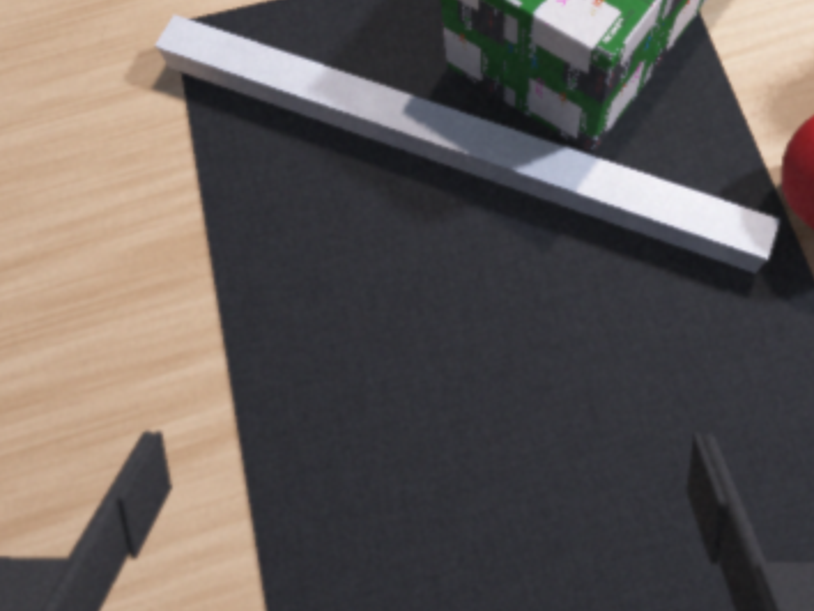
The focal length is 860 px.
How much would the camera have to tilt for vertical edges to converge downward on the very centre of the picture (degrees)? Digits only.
19
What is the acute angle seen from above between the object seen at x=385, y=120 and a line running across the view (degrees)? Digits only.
24
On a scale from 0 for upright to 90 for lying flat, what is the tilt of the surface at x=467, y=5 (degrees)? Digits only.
0
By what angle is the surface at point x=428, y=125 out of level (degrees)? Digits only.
1
